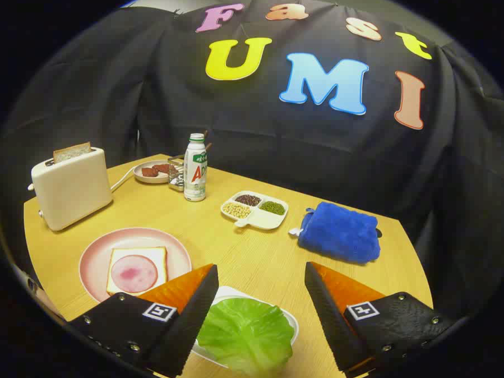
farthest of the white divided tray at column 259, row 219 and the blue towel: the white divided tray
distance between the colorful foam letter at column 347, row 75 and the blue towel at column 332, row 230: 67.0 centimetres
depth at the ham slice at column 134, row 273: 20.4 centimetres
